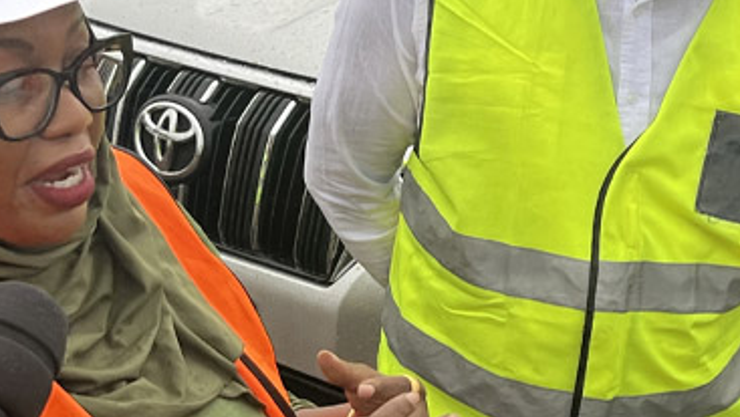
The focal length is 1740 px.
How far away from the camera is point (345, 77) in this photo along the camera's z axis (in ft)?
9.64

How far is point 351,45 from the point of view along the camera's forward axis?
290 centimetres

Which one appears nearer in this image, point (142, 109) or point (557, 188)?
point (557, 188)

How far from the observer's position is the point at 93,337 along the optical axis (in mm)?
2090

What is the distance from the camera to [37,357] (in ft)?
4.20

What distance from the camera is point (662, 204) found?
8.77 ft

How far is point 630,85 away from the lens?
2688 mm

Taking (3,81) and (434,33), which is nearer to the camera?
(3,81)

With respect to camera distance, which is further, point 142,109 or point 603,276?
point 142,109

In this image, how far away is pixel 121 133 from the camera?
14.2 feet

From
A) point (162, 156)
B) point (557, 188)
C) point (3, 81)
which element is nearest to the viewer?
point (3, 81)

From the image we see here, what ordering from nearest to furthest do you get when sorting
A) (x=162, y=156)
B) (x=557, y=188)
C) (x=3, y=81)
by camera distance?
(x=3, y=81)
(x=557, y=188)
(x=162, y=156)

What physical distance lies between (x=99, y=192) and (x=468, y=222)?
745mm

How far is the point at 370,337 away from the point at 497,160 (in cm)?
123

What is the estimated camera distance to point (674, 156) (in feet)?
8.73

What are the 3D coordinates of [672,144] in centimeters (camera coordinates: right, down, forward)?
(46, -10, 266)

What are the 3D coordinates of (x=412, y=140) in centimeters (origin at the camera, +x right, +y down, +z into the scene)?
(7, -12, 304)

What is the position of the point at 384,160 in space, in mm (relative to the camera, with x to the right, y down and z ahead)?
(25, -85, 3043)

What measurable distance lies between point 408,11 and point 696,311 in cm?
66

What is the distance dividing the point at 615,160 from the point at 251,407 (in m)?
0.74

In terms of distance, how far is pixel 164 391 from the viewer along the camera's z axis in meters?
2.11

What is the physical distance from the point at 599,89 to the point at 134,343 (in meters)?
0.91

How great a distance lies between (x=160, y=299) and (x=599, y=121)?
2.65ft
